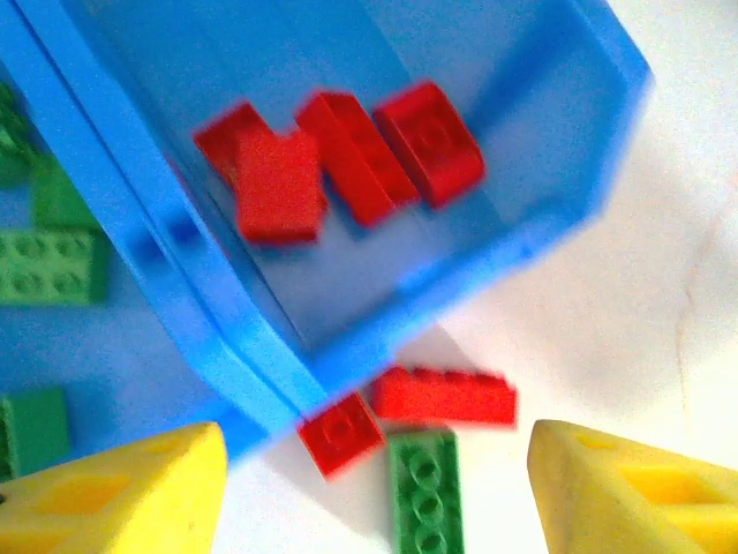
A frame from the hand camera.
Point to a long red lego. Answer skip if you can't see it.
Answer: (443, 395)
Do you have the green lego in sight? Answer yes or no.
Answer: yes
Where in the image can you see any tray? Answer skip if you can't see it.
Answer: (507, 259)
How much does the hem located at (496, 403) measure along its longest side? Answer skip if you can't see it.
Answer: skip
